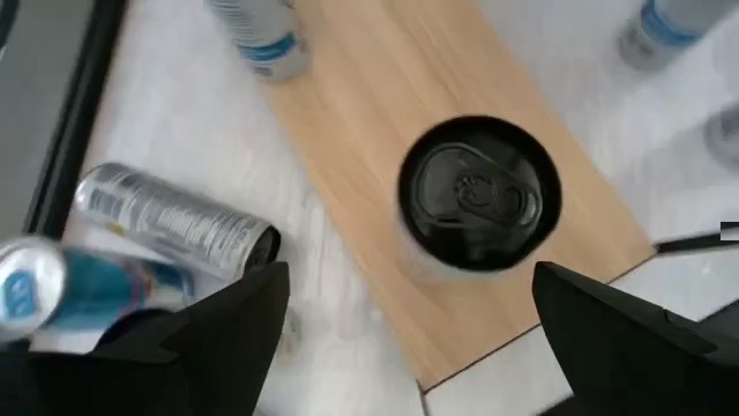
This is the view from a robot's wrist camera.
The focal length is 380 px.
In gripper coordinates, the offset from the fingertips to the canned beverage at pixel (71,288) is 6.7 in to the left, 2.0 in down and 2.9 in forward.
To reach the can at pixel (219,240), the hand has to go left.
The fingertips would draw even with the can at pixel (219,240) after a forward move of 6.0 in.
